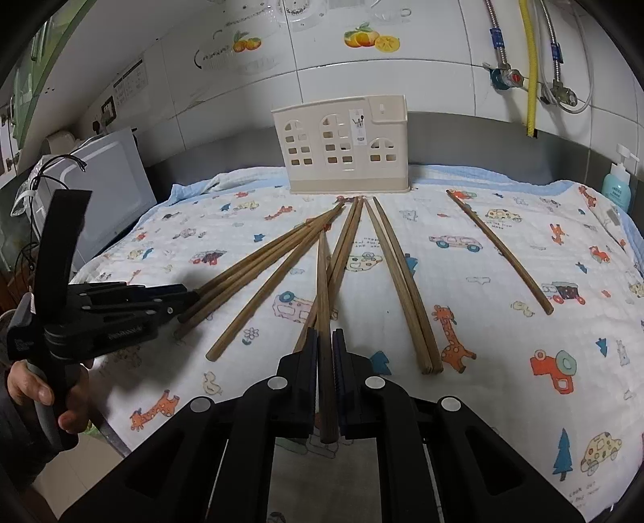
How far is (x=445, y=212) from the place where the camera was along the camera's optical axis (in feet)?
0.890

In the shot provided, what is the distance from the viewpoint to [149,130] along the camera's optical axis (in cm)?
48.2

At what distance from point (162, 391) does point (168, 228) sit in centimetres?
34.3

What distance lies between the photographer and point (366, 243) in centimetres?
24.1

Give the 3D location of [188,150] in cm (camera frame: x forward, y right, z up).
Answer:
(48.5, -32.4, 30.0)

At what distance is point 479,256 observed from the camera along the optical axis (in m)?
0.200

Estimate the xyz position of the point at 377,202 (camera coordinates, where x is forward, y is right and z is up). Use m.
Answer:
(0.296, 0.071, 0.089)

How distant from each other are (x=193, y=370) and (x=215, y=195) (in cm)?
42.4

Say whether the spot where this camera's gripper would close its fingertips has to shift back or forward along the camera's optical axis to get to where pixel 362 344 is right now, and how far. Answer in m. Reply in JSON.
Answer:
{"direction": "forward", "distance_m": 0.026}

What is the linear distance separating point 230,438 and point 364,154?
34.4 centimetres

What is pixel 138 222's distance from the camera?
1.517 ft

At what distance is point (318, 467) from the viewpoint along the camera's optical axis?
9.7 centimetres

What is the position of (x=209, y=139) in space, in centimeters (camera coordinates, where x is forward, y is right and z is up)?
(48.4, -26.7, 32.0)

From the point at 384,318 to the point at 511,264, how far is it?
14.1 cm

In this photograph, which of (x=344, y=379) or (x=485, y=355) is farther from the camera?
(x=485, y=355)

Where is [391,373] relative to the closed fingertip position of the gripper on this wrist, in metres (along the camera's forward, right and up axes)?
(0.005, 0.040, -0.023)

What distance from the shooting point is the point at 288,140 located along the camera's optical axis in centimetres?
33.1

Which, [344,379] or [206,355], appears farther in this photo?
[206,355]

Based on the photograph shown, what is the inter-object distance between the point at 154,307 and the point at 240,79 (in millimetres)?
488

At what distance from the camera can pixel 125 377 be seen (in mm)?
151

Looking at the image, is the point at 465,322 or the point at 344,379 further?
the point at 465,322

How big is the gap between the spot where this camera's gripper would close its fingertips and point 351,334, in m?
0.039

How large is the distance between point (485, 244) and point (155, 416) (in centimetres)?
32.6

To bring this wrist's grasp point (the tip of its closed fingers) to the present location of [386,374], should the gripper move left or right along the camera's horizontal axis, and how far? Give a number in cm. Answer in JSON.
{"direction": "right", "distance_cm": 3.7}

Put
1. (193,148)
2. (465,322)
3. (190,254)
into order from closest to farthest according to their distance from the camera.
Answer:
(465,322)
(190,254)
(193,148)

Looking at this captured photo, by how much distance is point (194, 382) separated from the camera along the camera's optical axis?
14.7 centimetres

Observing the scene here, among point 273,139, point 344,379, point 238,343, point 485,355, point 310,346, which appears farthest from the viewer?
point 273,139
